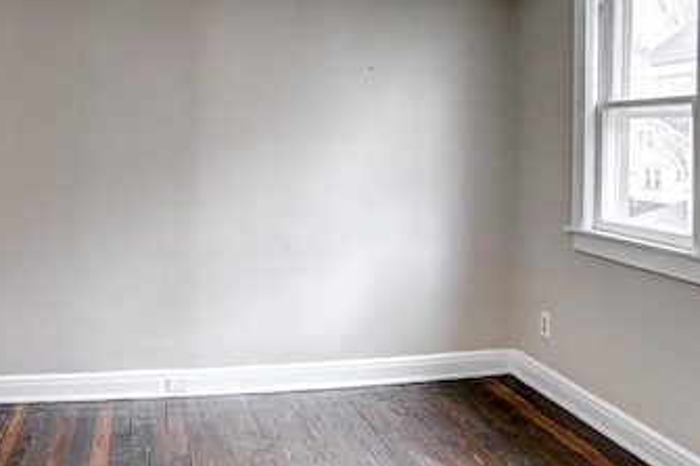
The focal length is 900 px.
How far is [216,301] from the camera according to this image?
15.8ft

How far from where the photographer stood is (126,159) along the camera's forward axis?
467cm

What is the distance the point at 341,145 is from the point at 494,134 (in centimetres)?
89

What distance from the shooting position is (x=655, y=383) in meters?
3.72

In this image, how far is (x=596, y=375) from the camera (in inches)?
166

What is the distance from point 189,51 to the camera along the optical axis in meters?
4.70

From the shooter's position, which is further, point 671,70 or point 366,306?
point 366,306

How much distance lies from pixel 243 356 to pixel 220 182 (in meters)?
0.94

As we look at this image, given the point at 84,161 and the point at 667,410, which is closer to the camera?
the point at 667,410

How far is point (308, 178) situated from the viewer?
16.0 ft

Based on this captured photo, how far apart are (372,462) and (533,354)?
1511mm

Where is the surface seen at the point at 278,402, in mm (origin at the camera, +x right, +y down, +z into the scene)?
(-370, 881, 4652)

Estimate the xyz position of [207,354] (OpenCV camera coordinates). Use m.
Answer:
(-0.76, 0.65, 4.81)

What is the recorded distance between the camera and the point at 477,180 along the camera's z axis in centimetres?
508

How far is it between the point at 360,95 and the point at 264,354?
1507 millimetres

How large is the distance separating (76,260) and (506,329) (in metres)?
2.42

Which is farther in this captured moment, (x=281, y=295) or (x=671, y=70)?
(x=281, y=295)

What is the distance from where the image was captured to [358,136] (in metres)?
4.92

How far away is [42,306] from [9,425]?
2.15ft

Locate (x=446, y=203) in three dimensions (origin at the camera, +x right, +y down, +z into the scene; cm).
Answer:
(54, -16, 505)

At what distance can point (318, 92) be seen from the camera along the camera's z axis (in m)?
4.86
